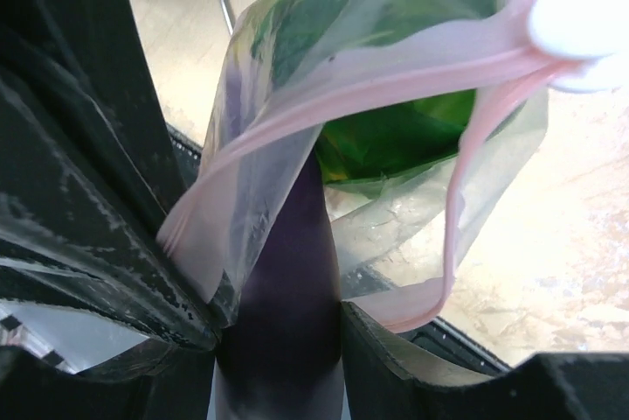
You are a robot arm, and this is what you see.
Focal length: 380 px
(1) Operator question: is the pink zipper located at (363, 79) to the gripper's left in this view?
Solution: No
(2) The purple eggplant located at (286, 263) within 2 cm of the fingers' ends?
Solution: No
